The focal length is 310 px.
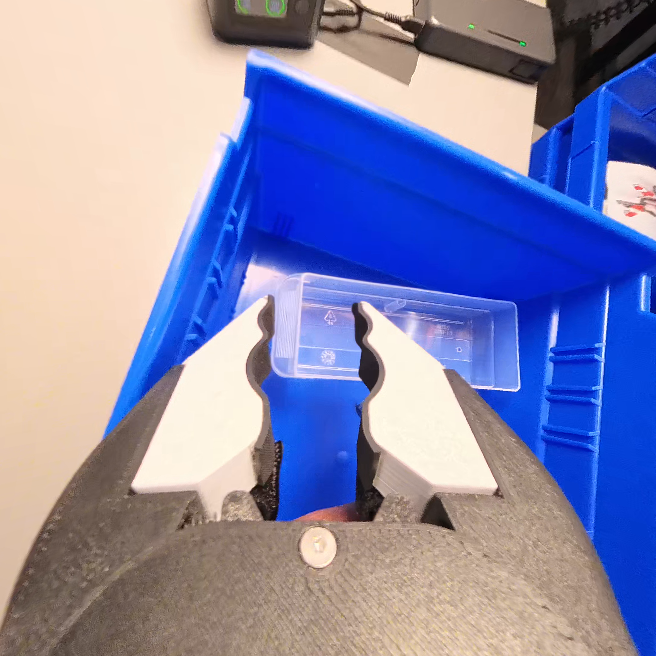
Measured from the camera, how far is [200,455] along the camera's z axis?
0.219ft

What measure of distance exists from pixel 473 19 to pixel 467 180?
0.23 m

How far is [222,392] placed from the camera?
0.08 m

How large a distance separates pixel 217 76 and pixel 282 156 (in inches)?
5.10

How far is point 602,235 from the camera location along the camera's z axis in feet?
0.50

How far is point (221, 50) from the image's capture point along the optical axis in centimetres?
22.1

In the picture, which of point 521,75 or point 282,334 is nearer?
point 282,334

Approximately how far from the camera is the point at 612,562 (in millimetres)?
139

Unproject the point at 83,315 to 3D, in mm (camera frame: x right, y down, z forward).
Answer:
(-138, -6, 172)

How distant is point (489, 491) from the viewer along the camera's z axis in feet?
0.21

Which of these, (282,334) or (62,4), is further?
(62,4)

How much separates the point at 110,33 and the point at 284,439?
0.28m

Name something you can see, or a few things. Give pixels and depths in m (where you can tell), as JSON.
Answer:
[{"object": "clear drawer", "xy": [431, 330]}, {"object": "blue bin", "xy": [390, 187], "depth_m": 0.152}]

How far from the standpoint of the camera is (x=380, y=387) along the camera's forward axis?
8.8 centimetres

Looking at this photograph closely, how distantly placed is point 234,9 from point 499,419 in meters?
0.28

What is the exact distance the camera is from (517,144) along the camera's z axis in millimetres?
286

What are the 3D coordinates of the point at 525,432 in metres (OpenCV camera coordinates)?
(0.118, 0.064, 0.190)

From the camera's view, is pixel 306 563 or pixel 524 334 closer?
pixel 306 563
